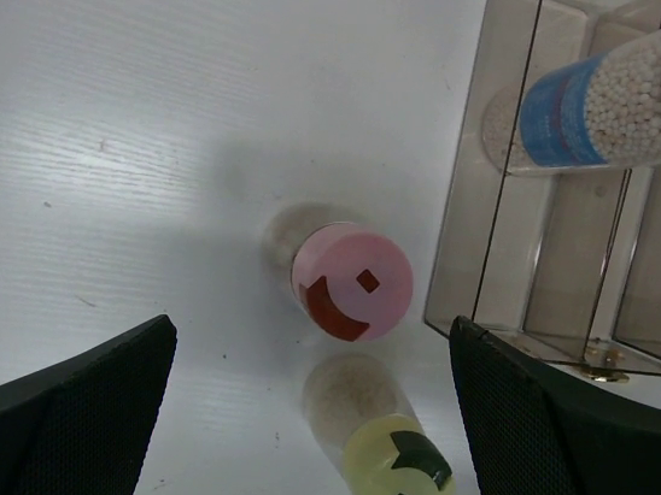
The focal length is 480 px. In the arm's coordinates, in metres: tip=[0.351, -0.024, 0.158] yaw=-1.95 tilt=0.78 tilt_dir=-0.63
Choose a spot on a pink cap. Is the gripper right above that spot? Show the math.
Pink cap: at (352, 281)
Going straight down, the gripper lands at: (263, 265)
Error right in the picture ≈ 0.027 m
Error up in the picture ≈ 0.006 m (measured parallel to the ground, though from here the point appears below the landing spot)
Picture right, in the arm's axes = (cos(yaw), sin(yaw)) = (cos(-1.95), sin(-1.95)) = (-0.370, -0.929)
Picture up, in the arm's axes = (-sin(yaw), cos(yaw)) = (0.929, -0.370)
Move = error right * picture right + error up * picture up = 0.027 * (-0.370, -0.929) + 0.006 * (0.929, -0.370) = (-0.004, -0.027) m
New position = tip + move = (0.351, -0.024) + (-0.004, -0.027) = (0.347, -0.051) m
Distance to move = sqrt((-0.004)^2 + (-0.027)^2) = 0.027 m
Lined up (within 0.02 m)? 0.027 >= 0.02, so no
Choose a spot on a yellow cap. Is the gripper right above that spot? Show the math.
Yellow cap: at (398, 482)
Going straight down, the gripper lands at: (263, 265)
Error right in the picture ≈ 0.050 m
Error up in the picture ≈ -0.089 m
Picture right, in the arm's axes = (cos(yaw), sin(yaw)) = (cos(-1.95), sin(-1.95)) = (-0.370, -0.929)
Picture up, in the arm's axes = (-sin(yaw), cos(yaw)) = (0.929, -0.370)
Move = error right * picture right + error up * picture up = 0.050 * (-0.370, -0.929) + (-0.089) * (0.929, -0.370) = (-0.101, -0.014) m
New position = tip + move = (0.351, -0.024) + (-0.101, -0.014) = (0.250, -0.038) m
Distance to move = sqrt((-0.101)^2 + (-0.014)^2) = 0.102 m
Lined up (within 0.02 m)? 0.102 >= 0.02, so no
